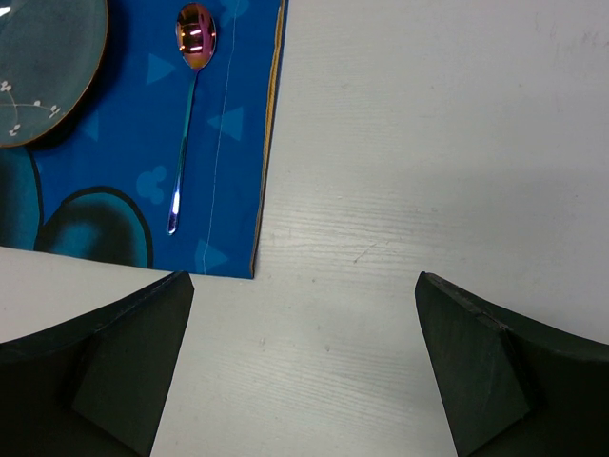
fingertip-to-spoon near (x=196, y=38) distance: 0.277 metres
